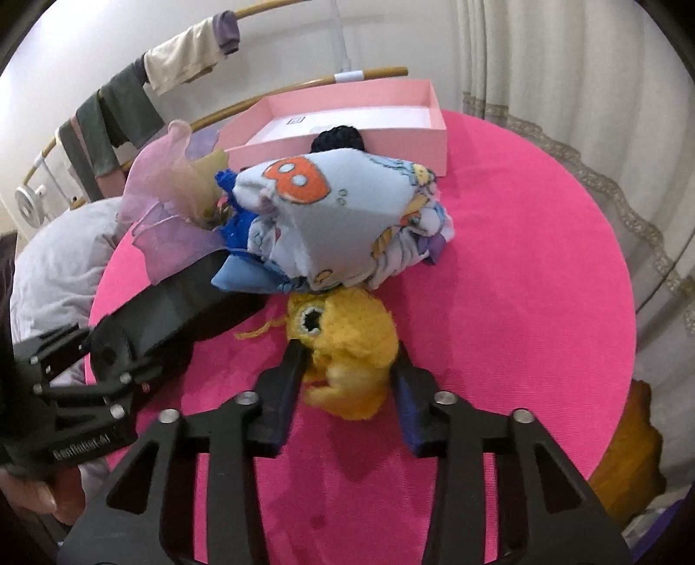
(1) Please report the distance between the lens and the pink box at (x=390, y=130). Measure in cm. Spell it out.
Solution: Nineteen centimetres.
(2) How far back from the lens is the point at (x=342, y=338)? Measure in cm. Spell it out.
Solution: Ten centimetres.
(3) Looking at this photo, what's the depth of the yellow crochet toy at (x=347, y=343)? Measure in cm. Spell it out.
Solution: Ten centimetres.
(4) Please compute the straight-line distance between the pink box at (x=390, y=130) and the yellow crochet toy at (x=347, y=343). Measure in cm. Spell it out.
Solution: Eighteen centimetres.
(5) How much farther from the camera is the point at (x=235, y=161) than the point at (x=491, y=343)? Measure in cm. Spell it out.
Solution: Twelve centimetres.
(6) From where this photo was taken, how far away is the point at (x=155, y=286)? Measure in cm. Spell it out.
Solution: Thirteen centimetres.
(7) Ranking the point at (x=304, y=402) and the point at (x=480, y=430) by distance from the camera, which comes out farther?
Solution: The point at (x=304, y=402).
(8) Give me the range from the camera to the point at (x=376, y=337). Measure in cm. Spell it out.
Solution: Ten centimetres.
